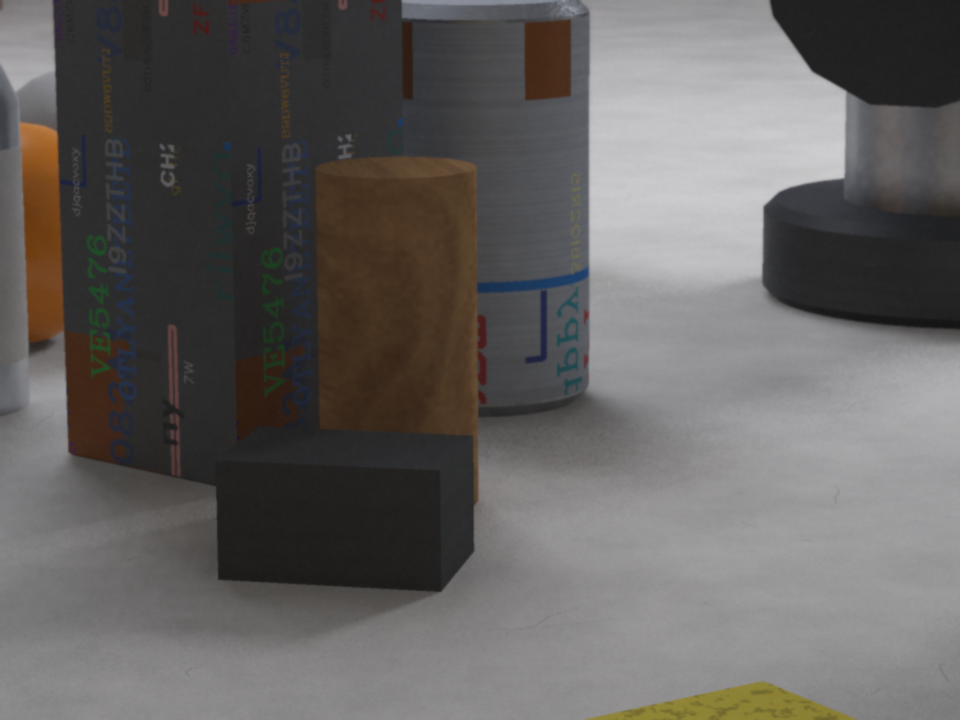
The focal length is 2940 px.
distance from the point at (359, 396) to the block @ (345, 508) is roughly 6.6 cm
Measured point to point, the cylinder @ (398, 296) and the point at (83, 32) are 12.5 cm apart.
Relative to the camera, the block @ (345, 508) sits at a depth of 69.1 cm.
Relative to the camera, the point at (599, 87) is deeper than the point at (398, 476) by 106.3 cm.
